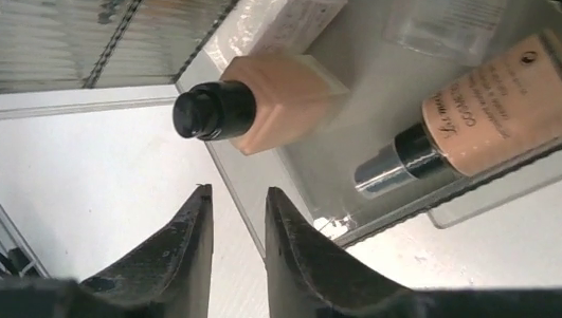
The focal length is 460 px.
(1) Along the viewing direction, how far away is the point at (248, 246)? A rough figure will do.
Solution: 29 centimeters
(2) Could you estimate how far the point at (173, 141) is from the camera? A rough figure will do.
Solution: 32 centimeters
(3) Verify: the point at (16, 175) has smaller depth from the camera than the point at (207, 54). Reply YES or NO.
Solution: NO
